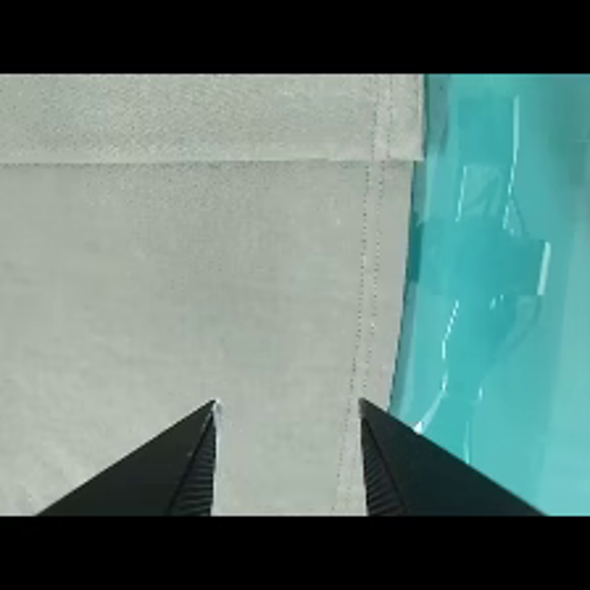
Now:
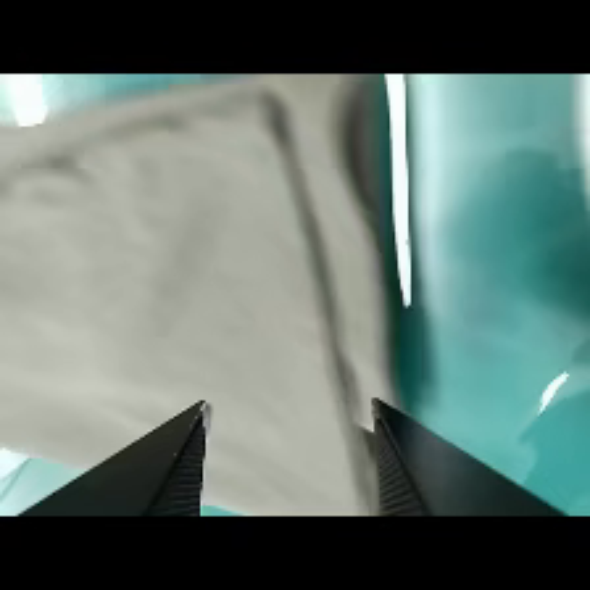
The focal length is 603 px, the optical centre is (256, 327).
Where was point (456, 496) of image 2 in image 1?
on the gripper
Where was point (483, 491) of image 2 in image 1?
on the gripper
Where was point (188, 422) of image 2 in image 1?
on the gripper
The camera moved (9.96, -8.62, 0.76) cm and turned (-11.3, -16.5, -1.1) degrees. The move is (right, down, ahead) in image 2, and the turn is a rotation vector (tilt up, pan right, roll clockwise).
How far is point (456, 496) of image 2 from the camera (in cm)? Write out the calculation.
Same point in image 1: it moves with the camera, so can't triangulate
Estimated depth ≈ 11.6 cm
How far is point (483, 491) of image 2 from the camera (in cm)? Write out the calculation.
Same point in image 1: it moves with the camera, so can't triangulate
Estimated depth ≈ 11.5 cm
